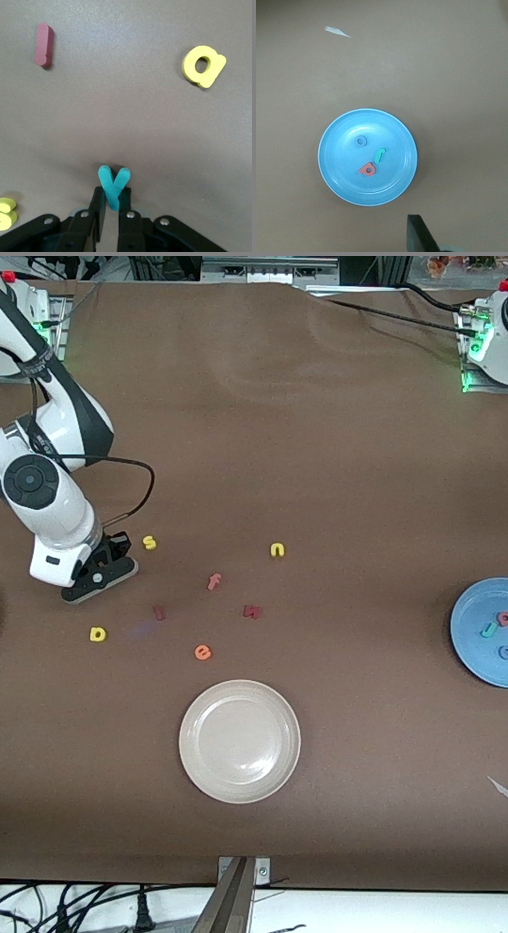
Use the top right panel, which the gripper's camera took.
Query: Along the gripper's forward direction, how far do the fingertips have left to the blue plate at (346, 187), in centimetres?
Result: roughly 36.7 centimetres
